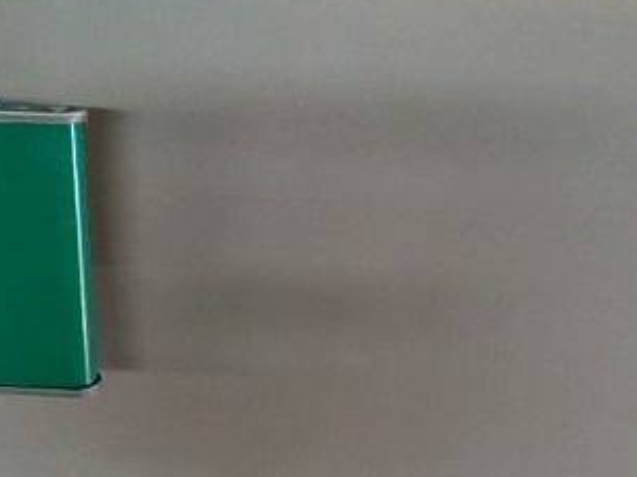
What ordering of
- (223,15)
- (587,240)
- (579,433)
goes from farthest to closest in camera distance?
(579,433) → (587,240) → (223,15)

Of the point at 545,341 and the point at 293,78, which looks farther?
the point at 545,341

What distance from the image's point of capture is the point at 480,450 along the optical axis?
21.69 inches

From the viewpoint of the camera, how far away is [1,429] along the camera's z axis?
54.1 centimetres

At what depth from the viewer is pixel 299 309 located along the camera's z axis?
0.516m

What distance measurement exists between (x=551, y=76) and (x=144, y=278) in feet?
0.872

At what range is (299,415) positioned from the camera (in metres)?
0.541

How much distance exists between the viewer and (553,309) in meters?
0.519

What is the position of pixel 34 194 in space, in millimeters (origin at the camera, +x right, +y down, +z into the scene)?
(-147, -23, 420)

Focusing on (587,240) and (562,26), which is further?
(587,240)

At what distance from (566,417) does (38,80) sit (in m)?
0.394

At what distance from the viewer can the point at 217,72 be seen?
470 mm

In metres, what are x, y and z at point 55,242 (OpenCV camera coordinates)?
(-0.140, 0.002, 0.429)

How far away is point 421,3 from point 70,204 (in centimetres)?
21.7

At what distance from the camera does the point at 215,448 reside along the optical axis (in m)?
0.547

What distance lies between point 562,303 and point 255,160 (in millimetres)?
210

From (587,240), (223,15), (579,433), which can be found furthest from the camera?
(579,433)

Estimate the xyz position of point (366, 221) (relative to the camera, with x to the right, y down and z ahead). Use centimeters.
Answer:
(2.9, -0.9, 49.9)

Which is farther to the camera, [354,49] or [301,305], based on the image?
[301,305]

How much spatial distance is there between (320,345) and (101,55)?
0.219 meters

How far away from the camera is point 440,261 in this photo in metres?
0.508

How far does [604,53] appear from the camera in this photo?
1.547 feet

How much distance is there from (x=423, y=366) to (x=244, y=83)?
21.1cm
